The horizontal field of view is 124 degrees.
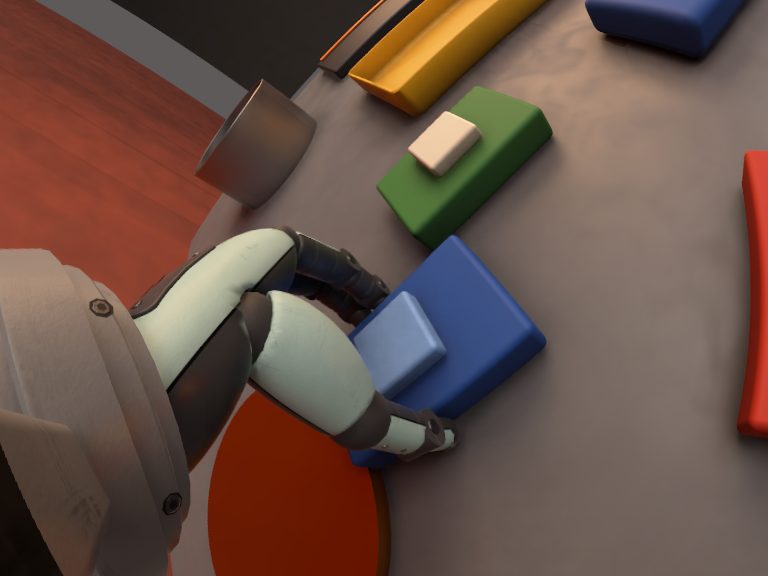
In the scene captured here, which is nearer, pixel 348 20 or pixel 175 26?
pixel 175 26

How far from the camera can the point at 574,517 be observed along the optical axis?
86mm

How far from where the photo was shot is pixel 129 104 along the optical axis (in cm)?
100.9

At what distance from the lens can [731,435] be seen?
6.2 cm

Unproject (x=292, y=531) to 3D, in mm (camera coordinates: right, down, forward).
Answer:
(-48, 127, 152)

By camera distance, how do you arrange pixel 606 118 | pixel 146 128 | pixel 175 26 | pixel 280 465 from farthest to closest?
pixel 175 26 → pixel 146 128 → pixel 280 465 → pixel 606 118

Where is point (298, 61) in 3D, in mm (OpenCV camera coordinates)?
(-1306, -3460, 4572)

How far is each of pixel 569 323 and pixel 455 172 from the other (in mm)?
89

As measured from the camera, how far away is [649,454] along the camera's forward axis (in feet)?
0.259

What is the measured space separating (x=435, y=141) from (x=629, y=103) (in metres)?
0.103

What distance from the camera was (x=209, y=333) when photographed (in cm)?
6.1

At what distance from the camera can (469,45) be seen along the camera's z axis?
0.215 m

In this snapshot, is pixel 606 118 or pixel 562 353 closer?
pixel 562 353

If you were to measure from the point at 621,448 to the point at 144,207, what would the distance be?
964mm

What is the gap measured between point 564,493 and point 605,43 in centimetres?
23.4

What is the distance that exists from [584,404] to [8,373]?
0.449ft

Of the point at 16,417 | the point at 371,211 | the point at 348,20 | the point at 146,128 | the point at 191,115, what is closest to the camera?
the point at 16,417

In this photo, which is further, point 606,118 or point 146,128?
point 146,128

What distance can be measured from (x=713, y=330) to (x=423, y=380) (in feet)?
0.343

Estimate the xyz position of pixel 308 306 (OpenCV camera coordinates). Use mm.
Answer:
(-18, 4, 84)

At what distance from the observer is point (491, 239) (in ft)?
0.517

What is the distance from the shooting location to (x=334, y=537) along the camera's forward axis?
0.134 metres

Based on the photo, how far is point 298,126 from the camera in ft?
1.253
